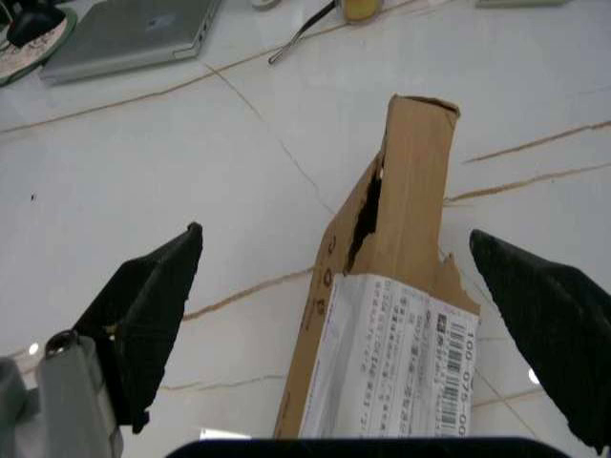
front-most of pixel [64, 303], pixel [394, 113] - pixel [394, 113]
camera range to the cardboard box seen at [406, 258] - 15 centimetres
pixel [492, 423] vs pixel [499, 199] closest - pixel [492, 423]
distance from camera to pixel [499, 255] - 10 centimetres
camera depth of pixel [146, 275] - 9 centimetres
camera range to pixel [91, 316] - 7 centimetres
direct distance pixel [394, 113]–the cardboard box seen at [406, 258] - 6 centimetres
